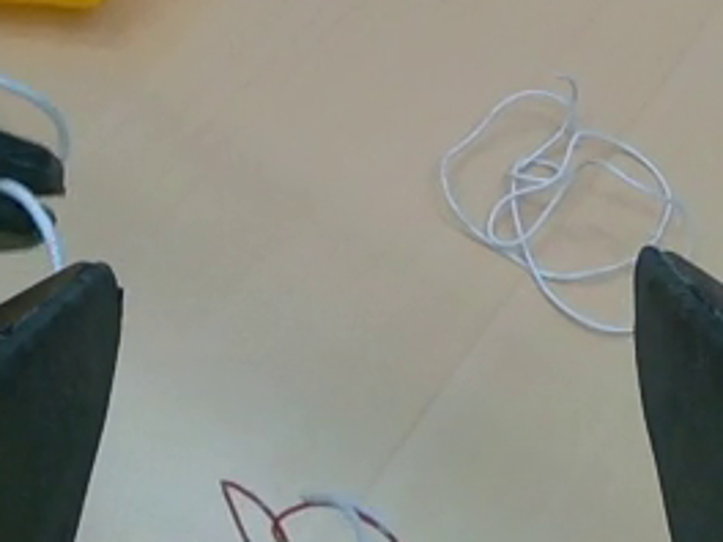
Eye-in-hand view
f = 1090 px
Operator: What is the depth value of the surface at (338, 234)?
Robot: 44.8 cm
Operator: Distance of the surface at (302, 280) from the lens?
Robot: 43.8 cm
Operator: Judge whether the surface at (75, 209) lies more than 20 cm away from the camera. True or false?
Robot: True
